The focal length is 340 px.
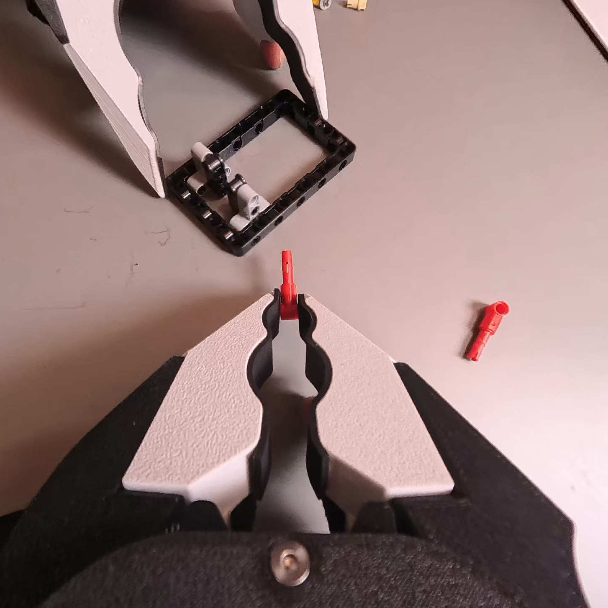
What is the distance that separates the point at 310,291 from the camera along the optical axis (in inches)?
6.65

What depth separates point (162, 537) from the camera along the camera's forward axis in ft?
0.16

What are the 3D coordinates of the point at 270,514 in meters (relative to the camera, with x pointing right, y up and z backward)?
(-0.014, -0.089, -0.135)

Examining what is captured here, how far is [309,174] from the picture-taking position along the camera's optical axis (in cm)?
18.2

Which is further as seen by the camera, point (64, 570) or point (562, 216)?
point (562, 216)

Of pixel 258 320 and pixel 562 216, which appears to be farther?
pixel 562 216

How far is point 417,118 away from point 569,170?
90 millimetres

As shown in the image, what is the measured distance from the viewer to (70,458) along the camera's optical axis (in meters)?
0.06

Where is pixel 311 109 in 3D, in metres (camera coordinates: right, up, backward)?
(0.003, 0.107, -0.196)

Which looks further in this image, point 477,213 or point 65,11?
point 477,213

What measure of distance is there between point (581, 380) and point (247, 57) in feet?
0.83

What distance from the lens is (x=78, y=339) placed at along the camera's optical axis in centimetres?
15.4

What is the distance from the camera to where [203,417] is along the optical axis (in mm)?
75

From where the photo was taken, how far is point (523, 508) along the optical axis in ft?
0.19

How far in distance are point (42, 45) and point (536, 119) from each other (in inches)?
11.68

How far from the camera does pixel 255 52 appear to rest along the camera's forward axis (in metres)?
0.22

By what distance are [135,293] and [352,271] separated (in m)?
0.11

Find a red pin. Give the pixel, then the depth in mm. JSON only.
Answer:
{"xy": [286, 272], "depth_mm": 147}
